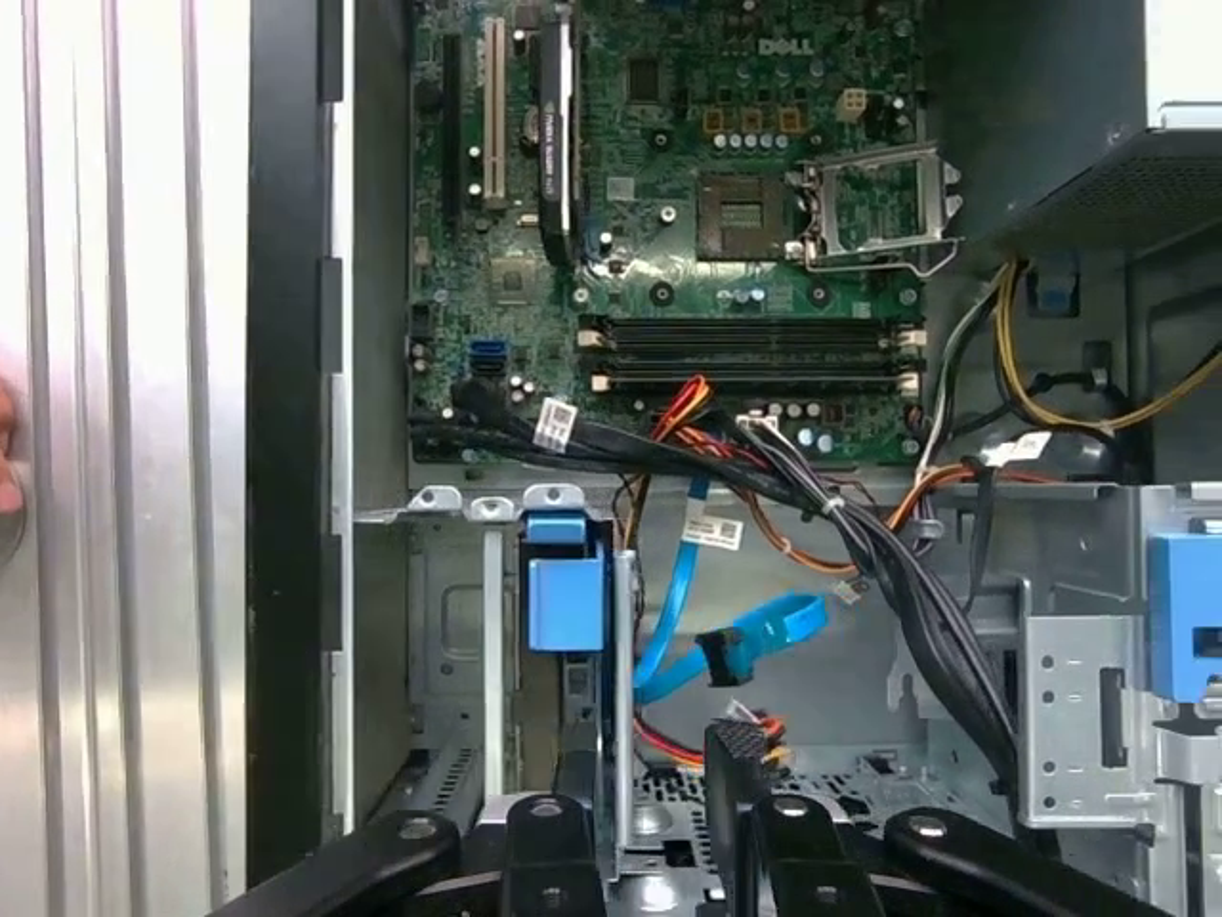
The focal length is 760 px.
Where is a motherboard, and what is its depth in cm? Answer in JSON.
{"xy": [669, 190], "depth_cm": 36.3}
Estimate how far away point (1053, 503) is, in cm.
25.7
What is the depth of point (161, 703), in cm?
37.4
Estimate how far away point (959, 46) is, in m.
0.340
